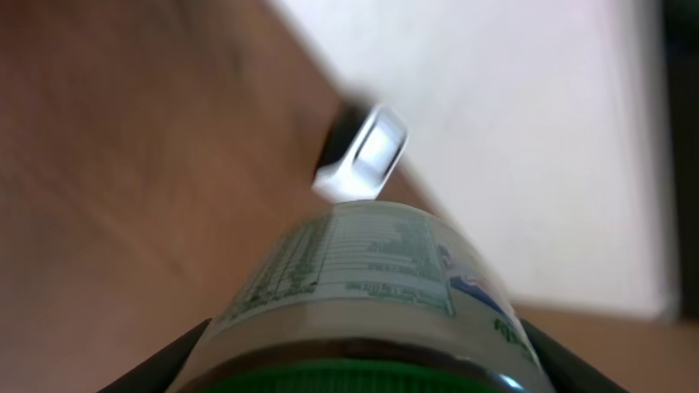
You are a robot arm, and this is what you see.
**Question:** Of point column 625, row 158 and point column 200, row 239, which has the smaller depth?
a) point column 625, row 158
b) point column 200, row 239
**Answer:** b)

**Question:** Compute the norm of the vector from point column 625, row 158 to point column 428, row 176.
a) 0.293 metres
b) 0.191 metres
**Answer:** a)

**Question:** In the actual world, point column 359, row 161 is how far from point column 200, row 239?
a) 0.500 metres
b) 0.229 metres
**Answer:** b)

